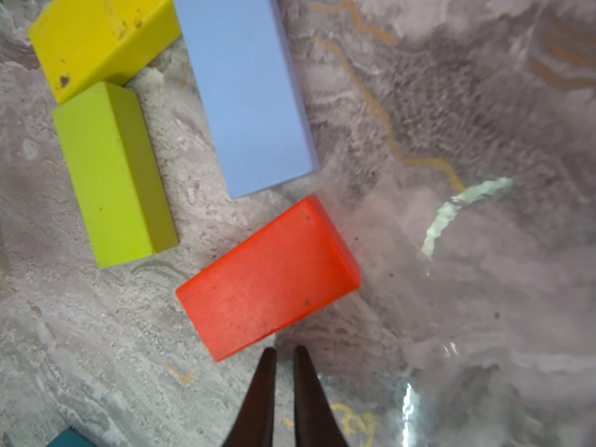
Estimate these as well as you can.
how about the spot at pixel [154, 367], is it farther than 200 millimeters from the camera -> No
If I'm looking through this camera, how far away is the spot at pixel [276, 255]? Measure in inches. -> 3.1 inches
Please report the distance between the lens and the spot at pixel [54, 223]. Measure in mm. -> 119 millimeters
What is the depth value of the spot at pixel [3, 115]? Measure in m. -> 0.116 meters
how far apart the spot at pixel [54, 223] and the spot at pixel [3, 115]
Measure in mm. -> 56 millimeters
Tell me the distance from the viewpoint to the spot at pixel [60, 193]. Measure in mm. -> 115 millimeters
